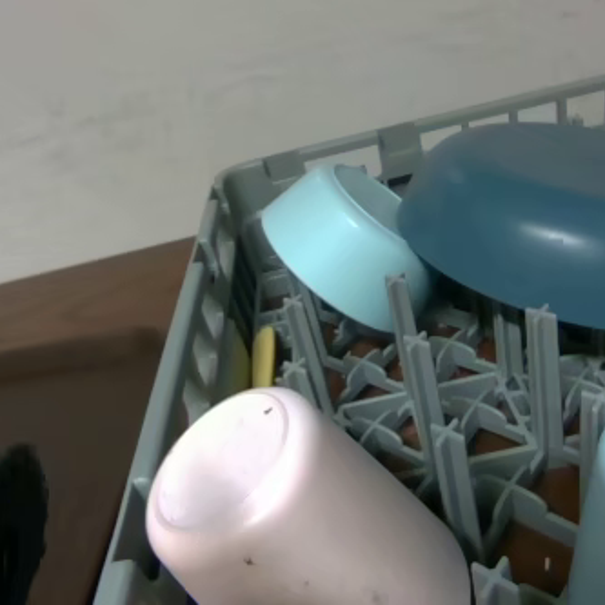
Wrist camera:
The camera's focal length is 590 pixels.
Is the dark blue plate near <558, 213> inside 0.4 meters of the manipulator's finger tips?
yes

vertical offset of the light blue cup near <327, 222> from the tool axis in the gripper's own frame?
0.039 meters down

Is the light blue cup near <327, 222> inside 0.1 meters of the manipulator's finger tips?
no

